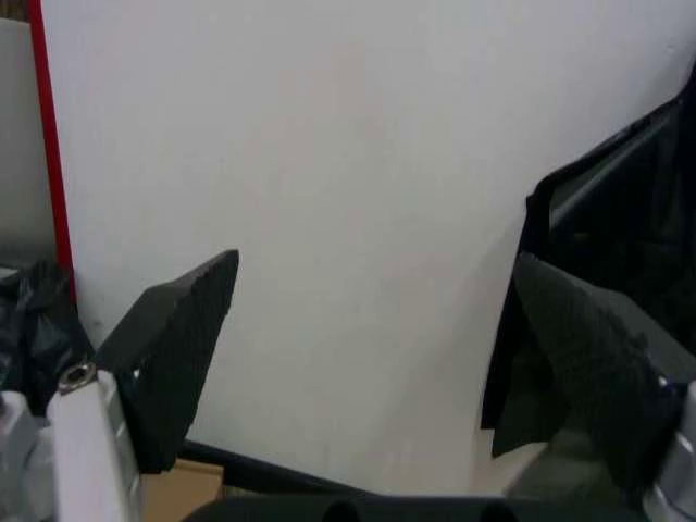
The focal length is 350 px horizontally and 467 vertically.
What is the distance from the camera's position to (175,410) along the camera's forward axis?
0.287 feet

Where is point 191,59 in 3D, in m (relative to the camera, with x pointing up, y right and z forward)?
(0.192, -0.192, 0.429)

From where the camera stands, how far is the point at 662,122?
0.365 meters

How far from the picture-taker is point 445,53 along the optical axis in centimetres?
39.8

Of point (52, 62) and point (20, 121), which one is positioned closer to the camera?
point (52, 62)

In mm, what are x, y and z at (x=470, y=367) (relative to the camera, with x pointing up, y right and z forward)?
(-106, 174, 504)

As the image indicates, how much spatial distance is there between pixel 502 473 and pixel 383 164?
0.405 metres

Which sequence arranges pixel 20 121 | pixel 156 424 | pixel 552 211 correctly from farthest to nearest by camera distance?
1. pixel 20 121
2. pixel 552 211
3. pixel 156 424

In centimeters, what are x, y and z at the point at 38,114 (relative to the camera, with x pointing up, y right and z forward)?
(22.6, -61.1, 68.7)

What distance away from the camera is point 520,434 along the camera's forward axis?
0.475 m

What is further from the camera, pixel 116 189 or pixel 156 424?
pixel 116 189

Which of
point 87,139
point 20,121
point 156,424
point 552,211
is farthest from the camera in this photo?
point 20,121

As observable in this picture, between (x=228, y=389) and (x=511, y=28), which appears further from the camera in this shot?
(x=228, y=389)

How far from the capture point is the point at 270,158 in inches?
17.83

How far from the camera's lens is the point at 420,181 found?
44.1 centimetres

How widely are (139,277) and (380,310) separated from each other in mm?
359

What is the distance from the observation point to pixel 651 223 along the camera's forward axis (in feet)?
1.270

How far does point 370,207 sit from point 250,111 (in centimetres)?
17.5

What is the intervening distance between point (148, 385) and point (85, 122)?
20.58 inches

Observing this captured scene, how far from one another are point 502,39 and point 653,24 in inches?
5.85

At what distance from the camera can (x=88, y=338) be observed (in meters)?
0.567

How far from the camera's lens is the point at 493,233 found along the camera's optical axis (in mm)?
448

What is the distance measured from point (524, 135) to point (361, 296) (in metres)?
0.251
